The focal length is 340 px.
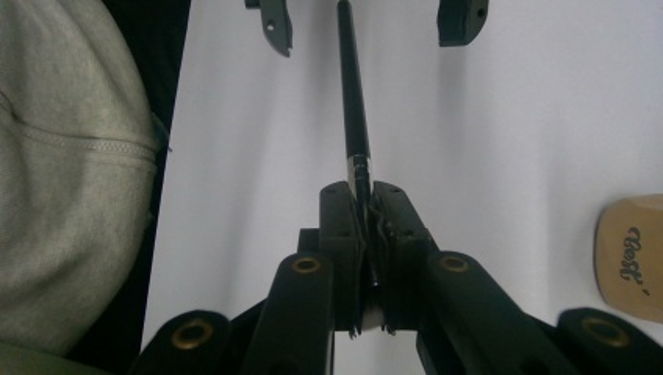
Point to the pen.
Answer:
(352, 100)

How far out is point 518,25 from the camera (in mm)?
258

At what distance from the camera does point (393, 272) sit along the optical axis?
0.078m

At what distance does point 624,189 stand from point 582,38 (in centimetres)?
12.0

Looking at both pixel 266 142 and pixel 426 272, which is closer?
pixel 426 272

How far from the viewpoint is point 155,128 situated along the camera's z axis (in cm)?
31.6

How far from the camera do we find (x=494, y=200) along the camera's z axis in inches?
9.52

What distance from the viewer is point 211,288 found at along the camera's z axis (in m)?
0.225

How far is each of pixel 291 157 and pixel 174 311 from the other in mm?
129

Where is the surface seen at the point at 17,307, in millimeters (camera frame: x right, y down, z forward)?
(-216, 83, 233)

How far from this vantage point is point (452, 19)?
14.5cm

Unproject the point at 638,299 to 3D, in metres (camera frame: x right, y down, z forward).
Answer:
(0.187, 0.068, 0.205)

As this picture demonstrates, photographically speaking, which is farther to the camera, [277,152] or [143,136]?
[143,136]

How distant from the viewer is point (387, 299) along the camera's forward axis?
8.0 centimetres

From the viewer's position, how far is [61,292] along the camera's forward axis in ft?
0.810

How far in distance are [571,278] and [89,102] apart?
0.378 meters

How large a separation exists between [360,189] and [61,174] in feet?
0.819

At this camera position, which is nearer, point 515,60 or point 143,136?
point 515,60
